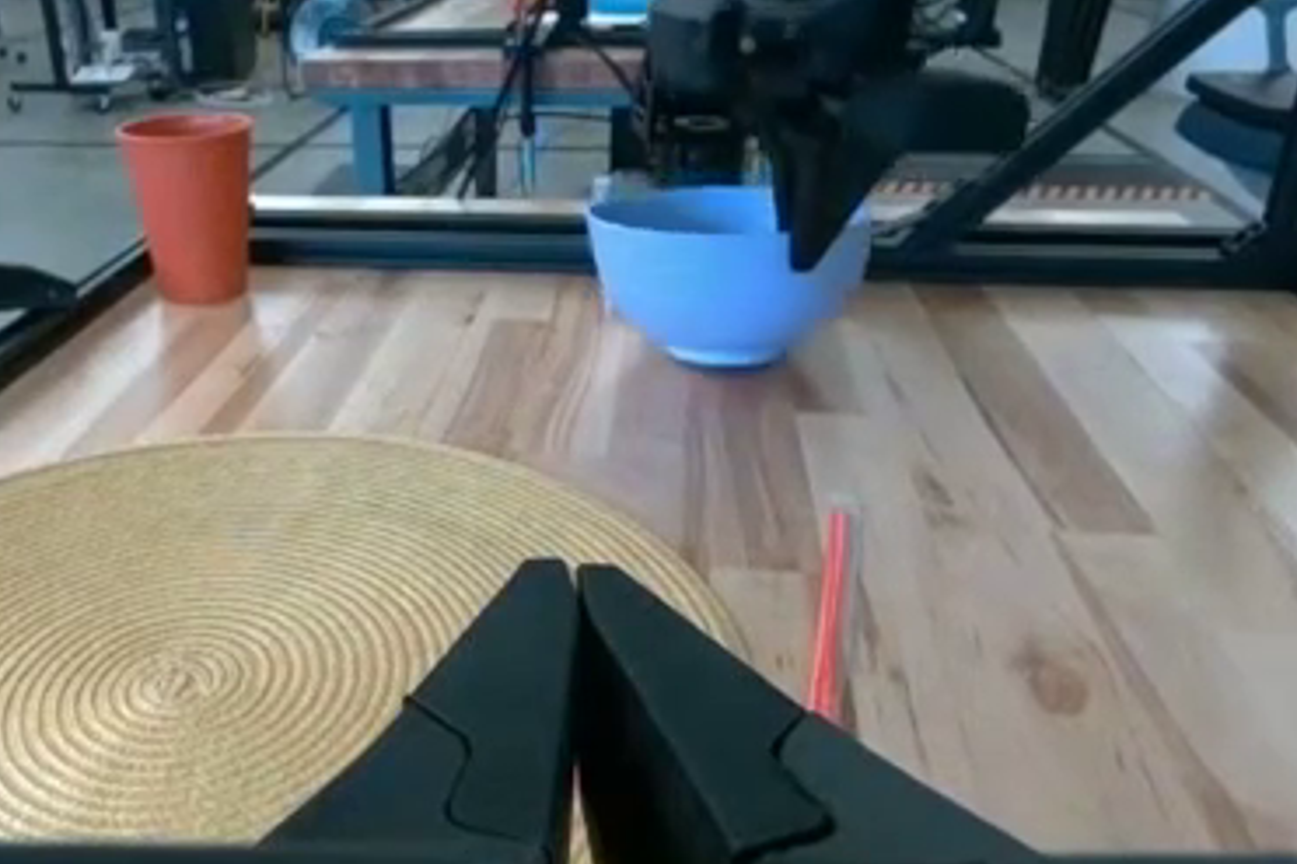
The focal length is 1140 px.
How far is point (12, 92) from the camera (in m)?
4.896
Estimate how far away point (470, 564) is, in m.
0.435
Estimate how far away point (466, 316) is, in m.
0.693
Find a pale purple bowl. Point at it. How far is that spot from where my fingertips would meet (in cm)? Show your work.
Where the fingertips would meet: at (592, 625), depth ≈ 11.0 cm
Pale purple bowl: at (711, 267), depth ≈ 54.8 cm
Forward = object depth − fingertip depth = 54.8 − 11.0 = 43.8 cm
Right of the fingertips ≈ 9.8 cm
Down from the fingertips ≈ -9.6 cm
Distance = √(forward² + right² + down²) = √(43.8² + 9.8² + (-9.6)²) = 45.9 cm
